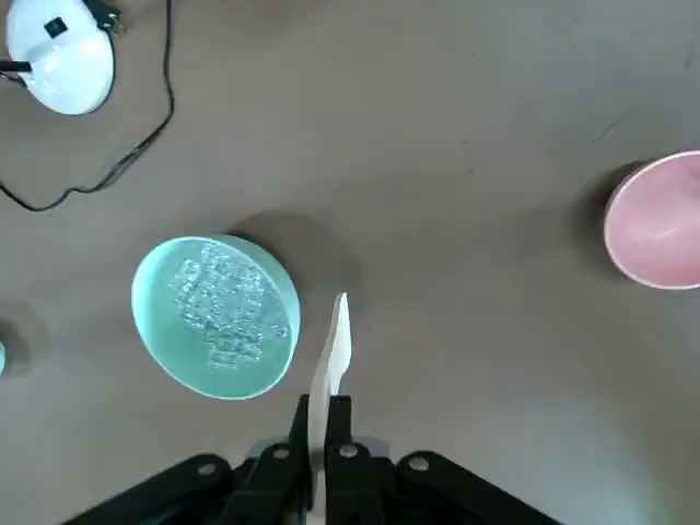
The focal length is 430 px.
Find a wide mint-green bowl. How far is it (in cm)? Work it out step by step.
Position in the image: (176, 345)
Endpoints: (135, 317), (300, 317)
Size in the image = 300 - 135 = 165 px
Real size ~ 19.4 cm
Distance from the camera = focal length * real size / size in the image = 430 * 19.4 / 165 = 50.6 cm
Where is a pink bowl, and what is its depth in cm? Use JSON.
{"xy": [652, 216], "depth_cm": 39.7}
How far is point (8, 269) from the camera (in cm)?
64.8
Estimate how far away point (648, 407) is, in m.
0.472
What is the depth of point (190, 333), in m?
0.528
